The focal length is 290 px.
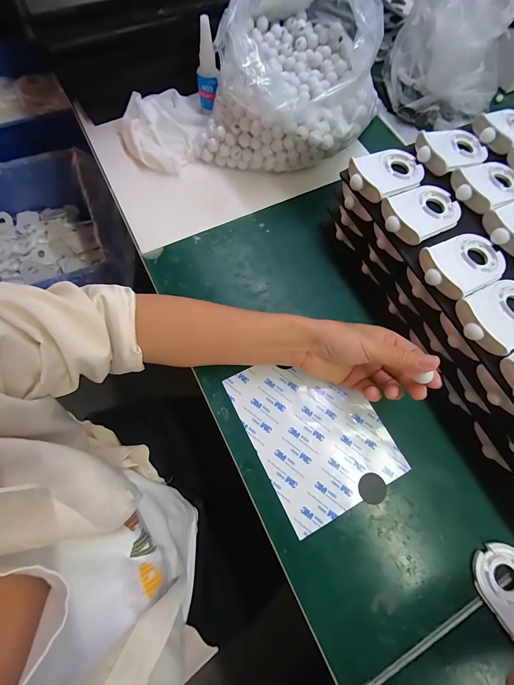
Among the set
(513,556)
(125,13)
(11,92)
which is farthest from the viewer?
(11,92)

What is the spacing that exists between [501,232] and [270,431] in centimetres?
31.1

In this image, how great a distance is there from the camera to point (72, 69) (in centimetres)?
39.1

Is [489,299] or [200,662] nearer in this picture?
[489,299]

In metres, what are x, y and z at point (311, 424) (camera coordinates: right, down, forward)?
(0.060, 0.089, 0.318)

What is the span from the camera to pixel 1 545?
15.0 cm

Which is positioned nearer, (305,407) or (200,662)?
(305,407)

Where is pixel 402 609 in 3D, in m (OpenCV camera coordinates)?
(0.134, 0.246, 0.268)

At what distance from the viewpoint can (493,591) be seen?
0.272m

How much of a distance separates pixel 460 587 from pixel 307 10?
74.2cm

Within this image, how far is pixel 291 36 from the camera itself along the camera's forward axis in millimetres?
425

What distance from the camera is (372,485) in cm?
30.1

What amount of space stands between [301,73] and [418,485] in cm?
53.7

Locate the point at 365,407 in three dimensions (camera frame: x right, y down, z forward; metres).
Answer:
(0.122, 0.074, 0.329)

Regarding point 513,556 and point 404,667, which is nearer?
point 404,667

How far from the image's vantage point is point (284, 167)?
0.418 metres

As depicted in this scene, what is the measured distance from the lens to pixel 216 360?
31.3 centimetres

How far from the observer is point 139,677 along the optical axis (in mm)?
183

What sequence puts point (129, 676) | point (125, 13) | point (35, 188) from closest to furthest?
point (129, 676), point (125, 13), point (35, 188)

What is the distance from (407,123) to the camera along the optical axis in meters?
0.499

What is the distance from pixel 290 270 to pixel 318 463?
24.1cm

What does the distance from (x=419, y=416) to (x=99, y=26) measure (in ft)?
2.010

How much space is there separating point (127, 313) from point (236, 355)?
0.376ft
